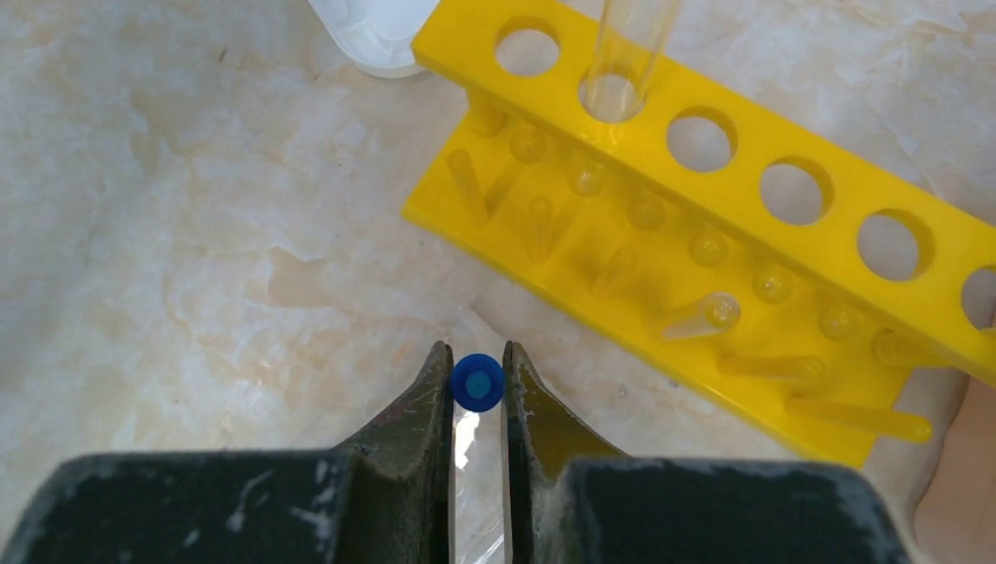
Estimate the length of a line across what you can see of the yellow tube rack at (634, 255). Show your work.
Physical size ≈ 21.8 cm
Edge pixels: (467, 115), (943, 365)
Apparent size = √((943 − 467)² + (365 − 115)²) = 538 px
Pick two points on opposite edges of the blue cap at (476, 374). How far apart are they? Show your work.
Physical size ≈ 1.3 cm
Edge pixels: (476, 354), (476, 411)
Apparent size = 411 − 354 = 57 px
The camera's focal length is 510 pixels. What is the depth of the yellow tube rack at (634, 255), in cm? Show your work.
Depth = focal length × physical size ÷ apparent size = 510 × 21.8 ÷ 538 = 20.7 cm
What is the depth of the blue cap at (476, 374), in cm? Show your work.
Depth = focal length × physical size ÷ apparent size = 510 × 1.3 ÷ 57 = 11.6 cm
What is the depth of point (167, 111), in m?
0.271
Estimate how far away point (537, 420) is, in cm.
9.1
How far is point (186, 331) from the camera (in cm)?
25.1
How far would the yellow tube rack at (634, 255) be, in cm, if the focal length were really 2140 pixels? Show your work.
Depth = focal length × physical size ÷ apparent size = 2140 × 21.8 ÷ 538 = 86.7 cm
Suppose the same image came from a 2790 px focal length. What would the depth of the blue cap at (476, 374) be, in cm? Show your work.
Depth = focal length × physical size ÷ apparent size = 2790 × 1.3 ÷ 57 = 63.6 cm
